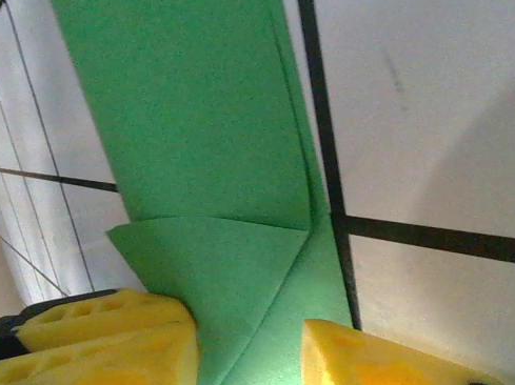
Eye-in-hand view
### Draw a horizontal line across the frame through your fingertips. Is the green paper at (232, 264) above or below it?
Above.

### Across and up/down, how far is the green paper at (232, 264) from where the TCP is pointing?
Left by 0.4 cm, up by 0.0 cm.

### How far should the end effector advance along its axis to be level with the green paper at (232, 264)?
2.9 cm.

